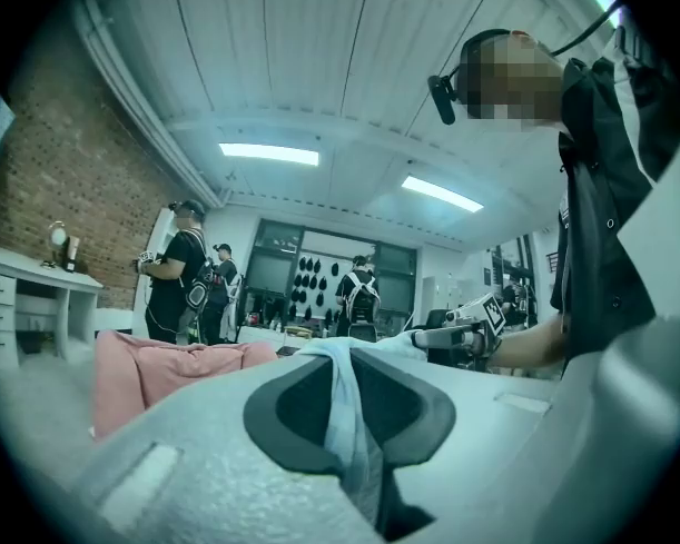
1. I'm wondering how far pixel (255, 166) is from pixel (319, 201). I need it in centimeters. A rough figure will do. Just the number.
127
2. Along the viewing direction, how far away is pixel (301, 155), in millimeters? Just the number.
1517
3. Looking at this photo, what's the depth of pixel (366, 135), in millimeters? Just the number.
1363
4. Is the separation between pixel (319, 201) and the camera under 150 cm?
No.
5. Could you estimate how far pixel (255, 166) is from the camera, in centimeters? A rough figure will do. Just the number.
214
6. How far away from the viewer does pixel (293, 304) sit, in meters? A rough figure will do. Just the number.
3.12
